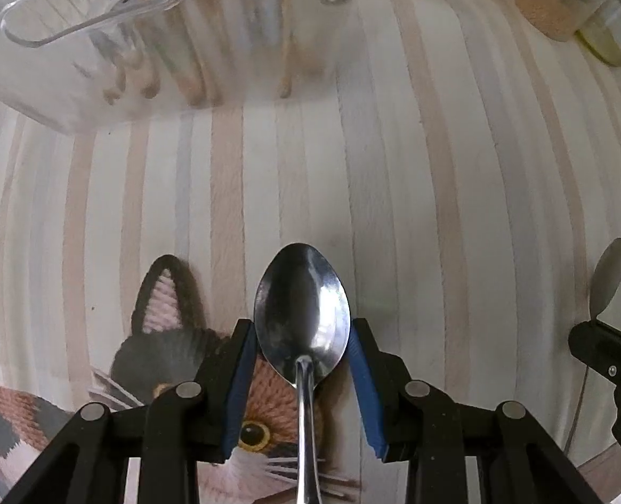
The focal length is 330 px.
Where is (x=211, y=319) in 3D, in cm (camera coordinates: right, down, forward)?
(-3.9, 2.7, 12.4)

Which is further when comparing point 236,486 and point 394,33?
point 394,33

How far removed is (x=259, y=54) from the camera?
9.8 centimetres

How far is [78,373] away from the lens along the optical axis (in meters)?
0.119

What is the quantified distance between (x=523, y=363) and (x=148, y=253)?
0.177 m

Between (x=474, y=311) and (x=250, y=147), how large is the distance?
11.9 cm

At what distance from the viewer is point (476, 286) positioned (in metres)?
0.128

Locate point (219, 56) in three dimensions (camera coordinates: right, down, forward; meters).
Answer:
(-0.031, -0.067, 0.094)

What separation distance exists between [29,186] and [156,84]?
102 millimetres

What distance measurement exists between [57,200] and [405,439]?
0.577 feet

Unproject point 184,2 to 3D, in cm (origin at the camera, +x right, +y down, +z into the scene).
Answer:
(-3.4, -6.7, 6.4)

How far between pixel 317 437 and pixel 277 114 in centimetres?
13.8

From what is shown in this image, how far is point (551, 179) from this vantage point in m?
0.134

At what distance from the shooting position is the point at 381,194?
0.131m

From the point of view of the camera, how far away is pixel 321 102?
5.28 inches

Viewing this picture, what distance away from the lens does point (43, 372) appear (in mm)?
117

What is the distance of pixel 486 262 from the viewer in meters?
0.129

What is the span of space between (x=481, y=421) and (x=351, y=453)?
7.4cm

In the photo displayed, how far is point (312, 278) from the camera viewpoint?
0.117 meters
